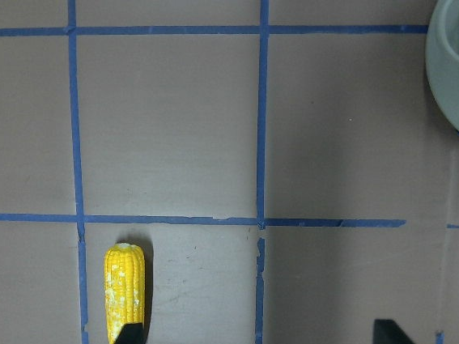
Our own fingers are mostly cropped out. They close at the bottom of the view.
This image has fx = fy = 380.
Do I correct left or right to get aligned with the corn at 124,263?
left

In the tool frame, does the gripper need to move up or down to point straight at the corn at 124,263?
down

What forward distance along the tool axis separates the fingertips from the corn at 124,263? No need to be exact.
29 centimetres

